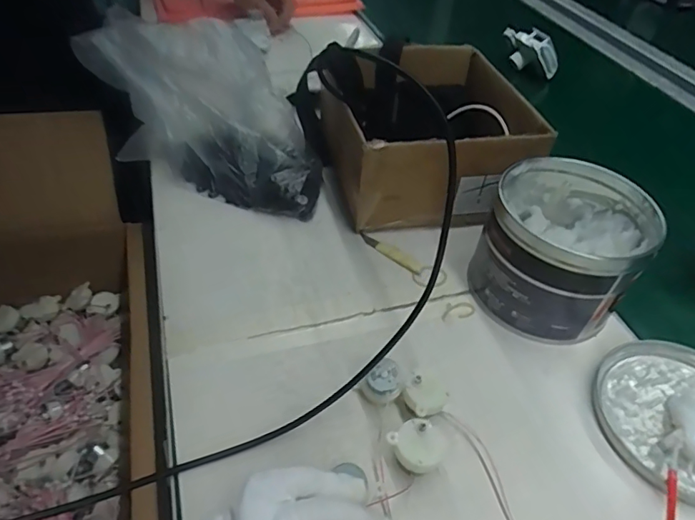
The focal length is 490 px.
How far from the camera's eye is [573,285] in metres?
0.38

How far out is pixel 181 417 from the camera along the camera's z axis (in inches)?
13.66

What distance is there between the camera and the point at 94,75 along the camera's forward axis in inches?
22.66

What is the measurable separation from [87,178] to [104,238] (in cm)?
7.8

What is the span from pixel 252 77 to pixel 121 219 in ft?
0.80

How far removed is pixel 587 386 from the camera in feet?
1.28

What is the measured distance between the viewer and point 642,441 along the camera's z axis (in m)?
0.36

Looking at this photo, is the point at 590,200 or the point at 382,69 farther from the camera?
the point at 382,69

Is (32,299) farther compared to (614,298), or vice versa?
(32,299)

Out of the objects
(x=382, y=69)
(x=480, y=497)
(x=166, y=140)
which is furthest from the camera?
(x=382, y=69)

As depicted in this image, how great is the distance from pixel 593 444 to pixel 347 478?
188mm

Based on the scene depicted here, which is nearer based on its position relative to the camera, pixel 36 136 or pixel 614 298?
pixel 614 298

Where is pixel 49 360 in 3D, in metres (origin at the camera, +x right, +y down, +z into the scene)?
(-0.334, 0.113, 0.554)

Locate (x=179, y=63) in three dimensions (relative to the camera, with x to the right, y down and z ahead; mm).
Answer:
(-172, -201, 505)

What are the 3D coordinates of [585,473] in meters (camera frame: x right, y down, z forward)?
(0.163, 0.147, 0.338)

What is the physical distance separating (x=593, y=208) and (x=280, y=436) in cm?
34.0

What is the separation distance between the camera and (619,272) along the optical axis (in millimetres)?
361

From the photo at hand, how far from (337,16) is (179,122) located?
0.52 m

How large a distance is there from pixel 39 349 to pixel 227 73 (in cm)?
37.5

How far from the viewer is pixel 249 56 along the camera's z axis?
19.27 inches

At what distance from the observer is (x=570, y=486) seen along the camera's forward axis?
1.090 feet

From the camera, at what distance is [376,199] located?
46.5 cm

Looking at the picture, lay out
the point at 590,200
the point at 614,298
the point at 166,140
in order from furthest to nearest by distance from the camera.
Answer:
the point at 166,140, the point at 590,200, the point at 614,298
